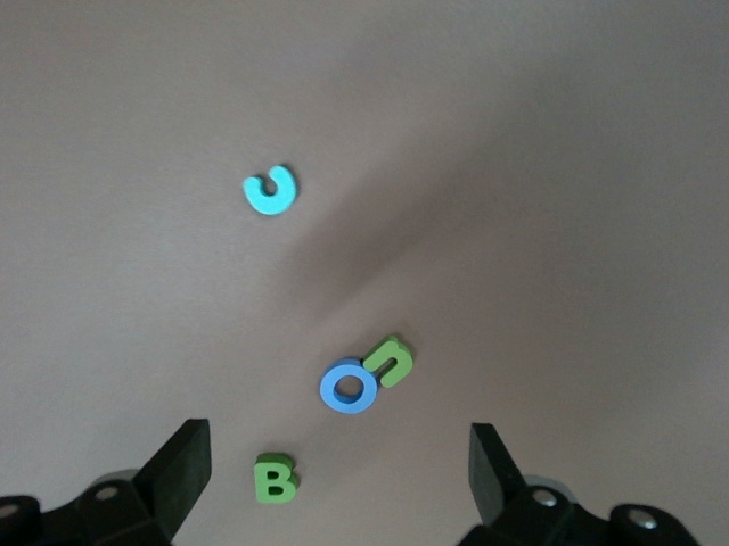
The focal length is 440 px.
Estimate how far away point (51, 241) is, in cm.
23.4
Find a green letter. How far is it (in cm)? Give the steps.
Location: (277, 482)
Edges: (254, 478), (297, 478)
Span in pixels = 297 - 254 = 43 px
Physical span: about 2.7 cm
Distance from the camera = focal length * physical span / span in pixels = 440 * 2.7 / 43 = 27.6 cm
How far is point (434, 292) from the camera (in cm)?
24.9
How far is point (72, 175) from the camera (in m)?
0.225
